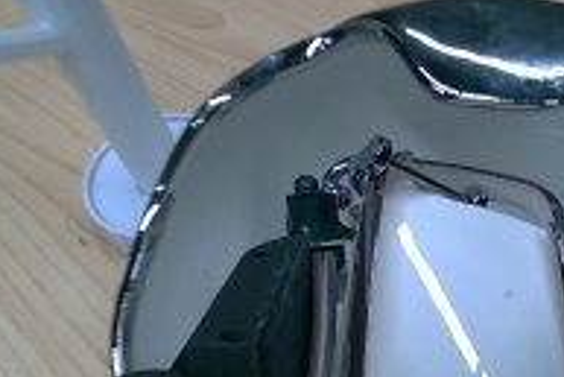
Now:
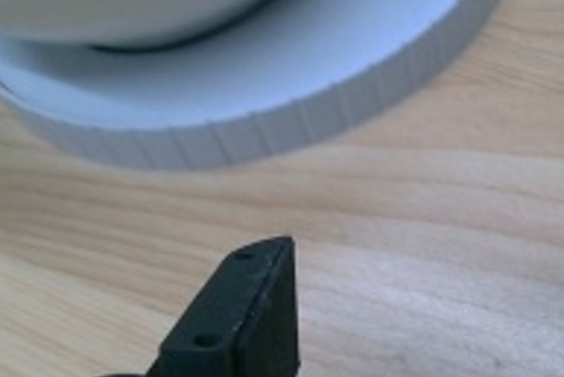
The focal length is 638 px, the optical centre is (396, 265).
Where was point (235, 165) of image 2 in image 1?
out of view
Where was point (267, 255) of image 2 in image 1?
on the gripper
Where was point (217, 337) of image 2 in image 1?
on the gripper
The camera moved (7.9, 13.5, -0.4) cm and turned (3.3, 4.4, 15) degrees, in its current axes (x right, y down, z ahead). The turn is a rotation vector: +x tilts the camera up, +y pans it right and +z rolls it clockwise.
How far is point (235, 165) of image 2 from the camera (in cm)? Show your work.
Match in image 1: out of view, so can't triangulate
Depth: about 16.0 cm
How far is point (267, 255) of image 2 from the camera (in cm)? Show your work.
Match in image 1: it moves with the camera, so can't triangulate
Depth: about 9.4 cm
